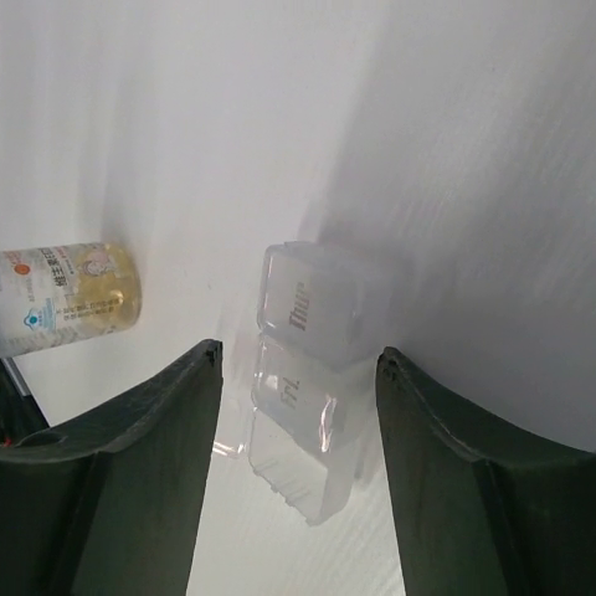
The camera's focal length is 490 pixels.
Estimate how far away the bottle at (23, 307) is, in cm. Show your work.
Physical span: about 4.7 cm
Edges: (18, 251), (28, 351)
Span in pixels = sqrt((28 - 18)^2 + (351 - 251)^2) = 100 px
Distance from the camera = focal length * physical span / span in pixels = 490 * 4.7 / 100 = 23.0 cm
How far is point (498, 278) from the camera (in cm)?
12.1
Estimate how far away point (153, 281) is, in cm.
24.5
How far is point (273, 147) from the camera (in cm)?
16.8
